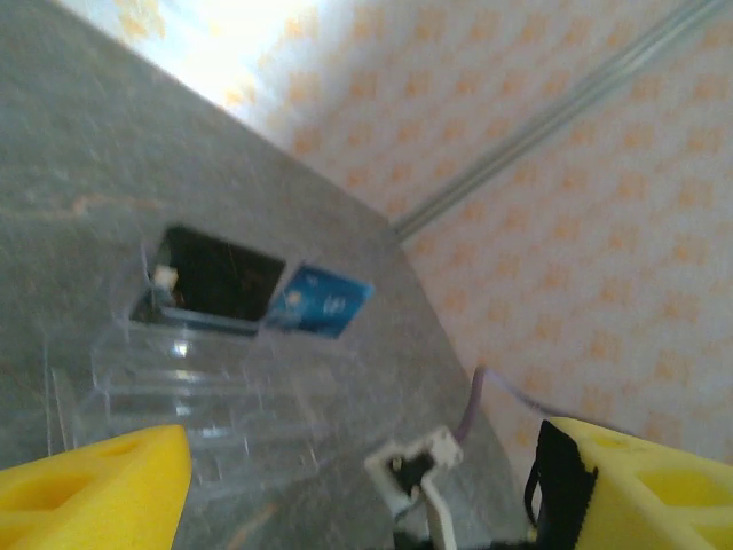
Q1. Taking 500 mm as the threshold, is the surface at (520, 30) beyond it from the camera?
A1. Yes.

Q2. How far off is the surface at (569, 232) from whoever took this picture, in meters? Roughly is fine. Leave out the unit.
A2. 0.82

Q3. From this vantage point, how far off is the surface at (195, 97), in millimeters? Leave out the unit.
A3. 579

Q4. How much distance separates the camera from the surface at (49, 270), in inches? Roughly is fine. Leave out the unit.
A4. 11

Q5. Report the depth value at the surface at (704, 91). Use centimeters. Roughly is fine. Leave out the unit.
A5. 75

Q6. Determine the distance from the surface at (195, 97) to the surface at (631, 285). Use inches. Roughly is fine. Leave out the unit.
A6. 28

